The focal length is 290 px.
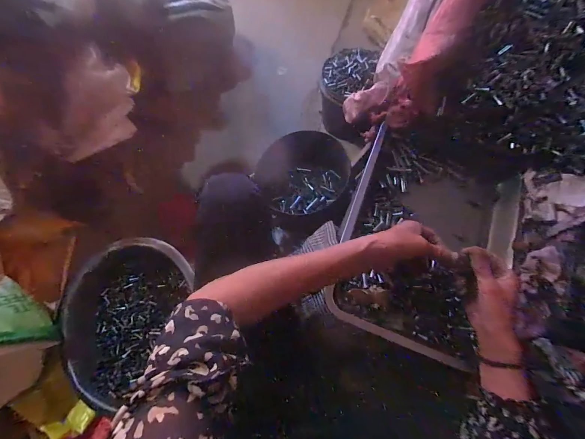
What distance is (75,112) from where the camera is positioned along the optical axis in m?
0.78

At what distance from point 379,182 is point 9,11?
84.2 centimetres

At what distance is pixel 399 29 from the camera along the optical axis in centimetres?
63.0

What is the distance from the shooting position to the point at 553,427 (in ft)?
1.13

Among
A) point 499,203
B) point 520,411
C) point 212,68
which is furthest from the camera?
point 212,68

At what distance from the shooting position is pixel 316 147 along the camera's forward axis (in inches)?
29.71

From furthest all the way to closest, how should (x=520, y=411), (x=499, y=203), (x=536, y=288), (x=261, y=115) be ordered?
(x=261, y=115)
(x=499, y=203)
(x=536, y=288)
(x=520, y=411)

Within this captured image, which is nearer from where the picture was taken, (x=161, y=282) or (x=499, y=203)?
(x=499, y=203)

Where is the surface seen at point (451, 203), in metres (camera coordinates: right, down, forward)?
(0.315, -0.032, 0.574)

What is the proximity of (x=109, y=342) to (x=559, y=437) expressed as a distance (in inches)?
36.04

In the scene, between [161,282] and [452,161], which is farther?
[161,282]

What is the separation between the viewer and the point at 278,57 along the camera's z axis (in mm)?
1722

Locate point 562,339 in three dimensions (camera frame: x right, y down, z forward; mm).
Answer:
(423, 189, 455)

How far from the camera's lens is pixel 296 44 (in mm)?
1640

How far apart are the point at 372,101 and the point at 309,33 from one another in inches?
51.33

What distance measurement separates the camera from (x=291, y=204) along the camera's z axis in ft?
2.36

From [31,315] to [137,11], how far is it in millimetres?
846

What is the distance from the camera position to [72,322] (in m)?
0.77

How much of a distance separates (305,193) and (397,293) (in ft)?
1.16

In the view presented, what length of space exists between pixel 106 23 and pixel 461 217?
980mm

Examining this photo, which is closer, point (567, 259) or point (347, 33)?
point (567, 259)

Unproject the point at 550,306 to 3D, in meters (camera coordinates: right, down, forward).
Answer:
(0.393, 0.132, 0.442)

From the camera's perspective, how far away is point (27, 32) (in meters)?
0.64
